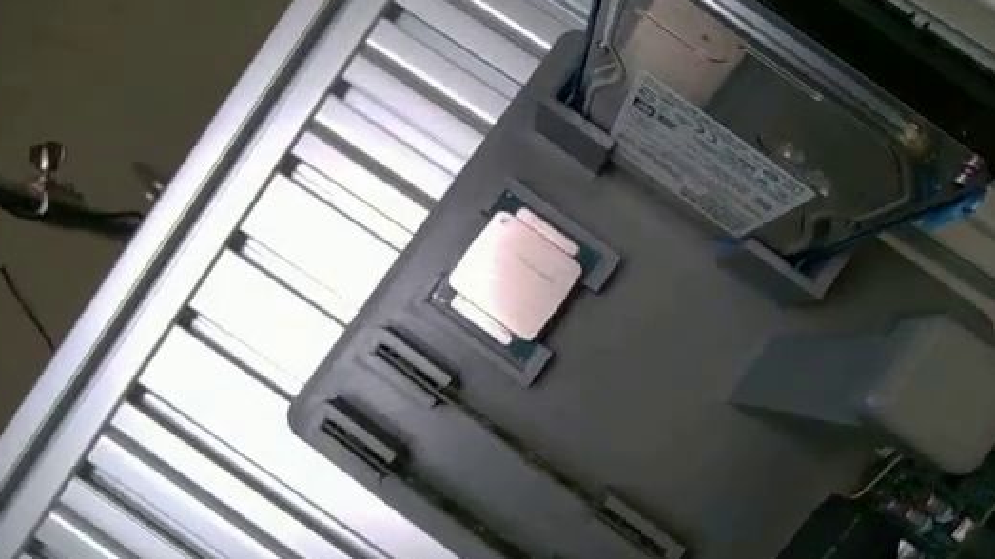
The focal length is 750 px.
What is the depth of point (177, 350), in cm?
32.2
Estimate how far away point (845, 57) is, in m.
0.161
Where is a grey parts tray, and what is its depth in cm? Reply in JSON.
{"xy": [585, 461], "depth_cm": 30.7}
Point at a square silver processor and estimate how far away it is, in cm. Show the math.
Location: (516, 272)
Opposite edges: (480, 325), (550, 226)
Apparent size = sqrt((550 - 480)^2 + (325 - 226)^2) = 121 px
Physical size: about 4.8 cm
Depth = focal length * physical size / apparent size = 750 * 4.8 / 121 = 29.8 cm
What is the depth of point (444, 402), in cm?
30.9
